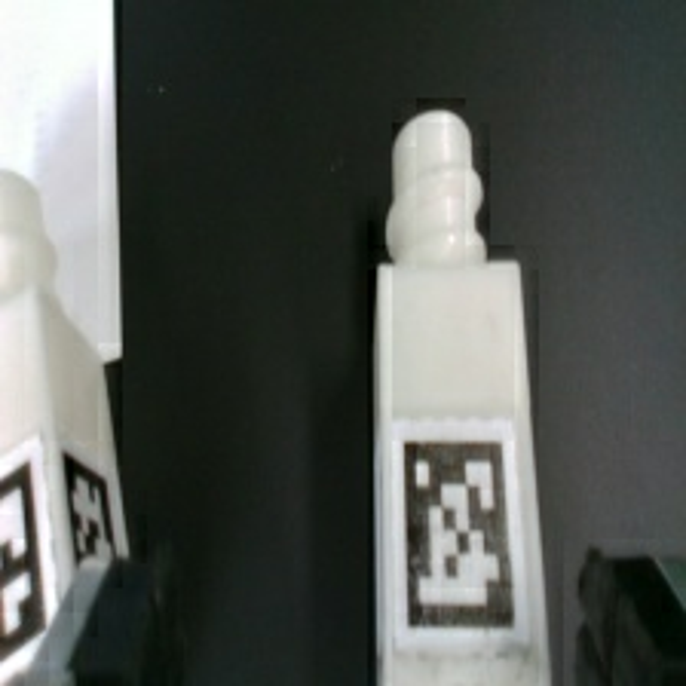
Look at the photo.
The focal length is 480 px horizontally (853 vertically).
Looking at this photo, what's the depth of pixel (421, 448) in millimetres?

94 mm

I'd like the distance from the camera to pixel (372, 267). Report lengths in millimetres.

136 mm

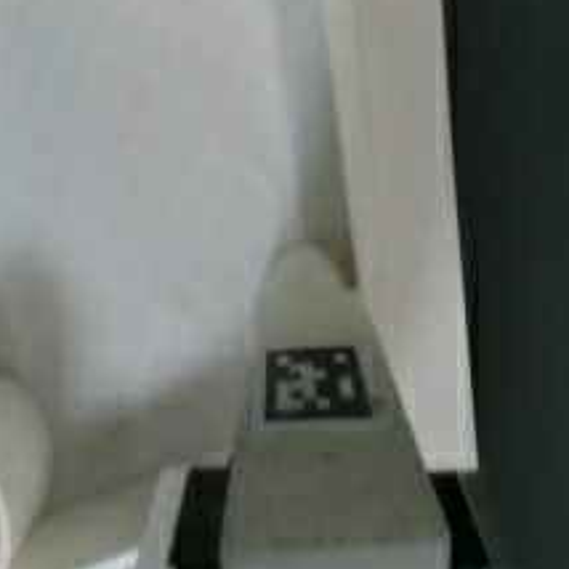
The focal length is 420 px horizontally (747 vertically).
Looking at this photo, what's the depth of pixel (501, 373) in millimetres?

147 mm

I'd like the distance from the camera to pixel (509, 442). Report lengths in millimetres.

151 mm

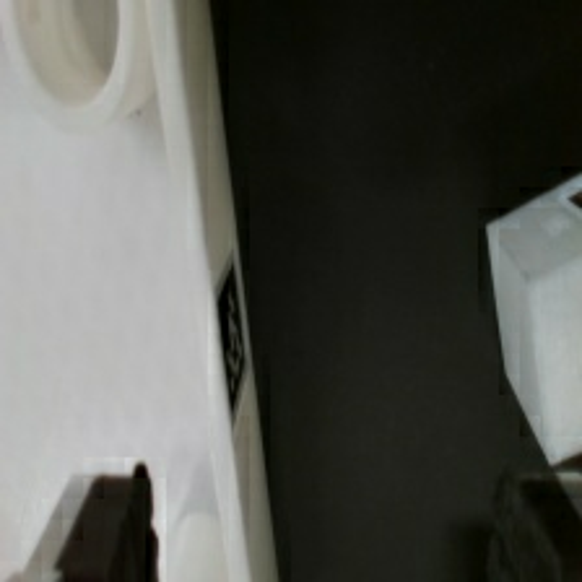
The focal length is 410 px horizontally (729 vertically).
Looking at this photo, what's the depth of pixel (276, 245) in millimetres?

134 mm

I'd like the distance from the camera to pixel (375, 300). Report lengths in millimetres.

135 mm

